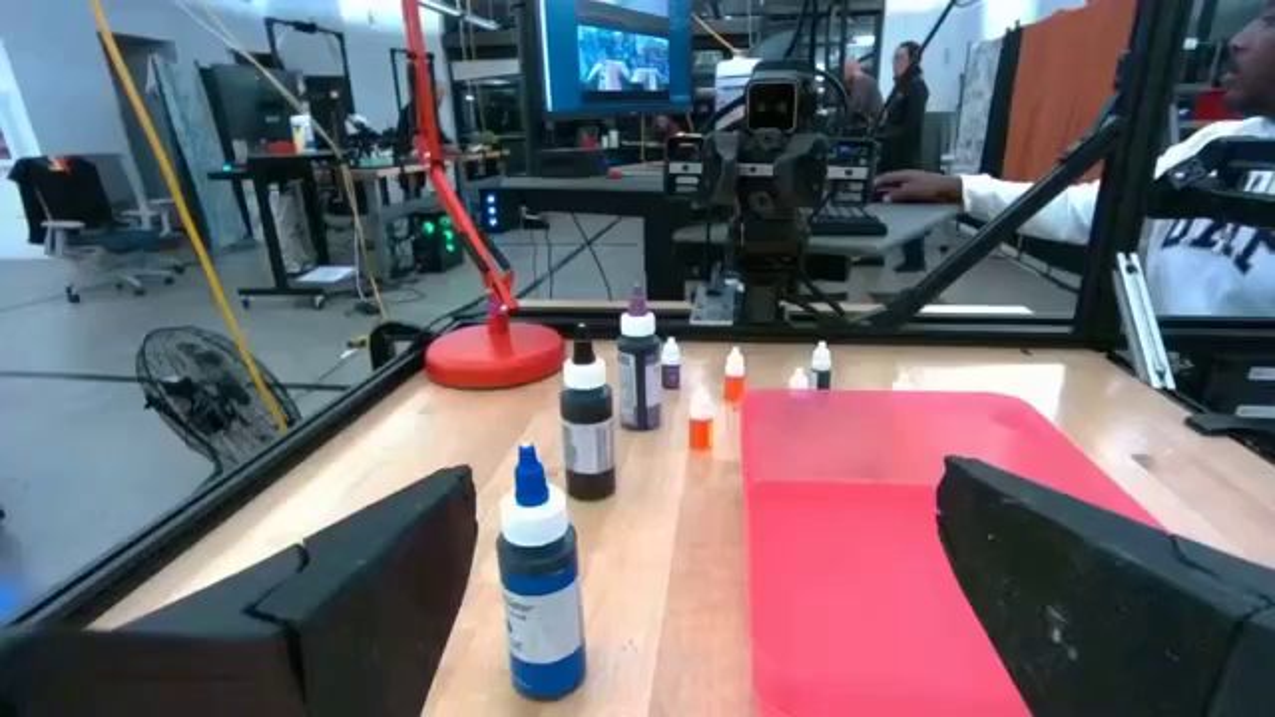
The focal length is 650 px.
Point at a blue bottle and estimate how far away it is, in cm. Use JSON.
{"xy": [538, 558], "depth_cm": 26.6}
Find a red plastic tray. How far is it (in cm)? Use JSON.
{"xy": [869, 640], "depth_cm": 32.3}
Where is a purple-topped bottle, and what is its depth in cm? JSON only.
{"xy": [640, 345], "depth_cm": 51.4}
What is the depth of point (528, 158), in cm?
126.8
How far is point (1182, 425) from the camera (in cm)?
52.9
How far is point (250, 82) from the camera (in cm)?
361.5
